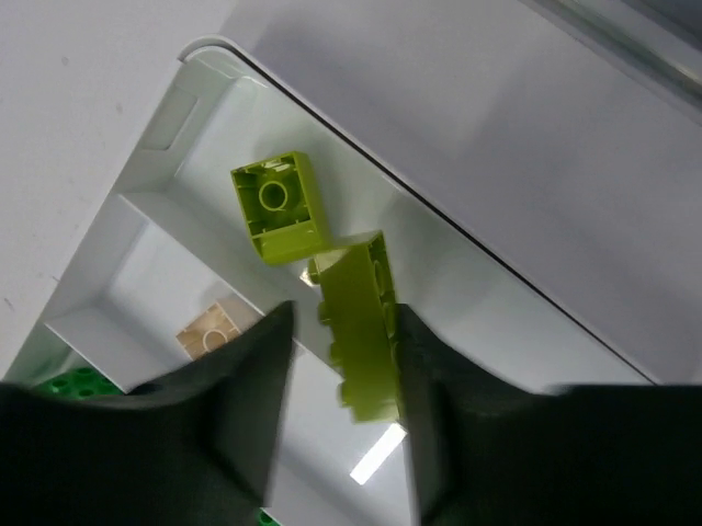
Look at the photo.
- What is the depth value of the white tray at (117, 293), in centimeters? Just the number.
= 23.8
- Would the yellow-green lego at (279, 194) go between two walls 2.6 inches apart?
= Yes
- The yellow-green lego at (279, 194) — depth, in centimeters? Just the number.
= 19.5
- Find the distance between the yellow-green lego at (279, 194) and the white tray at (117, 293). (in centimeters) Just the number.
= 11.7
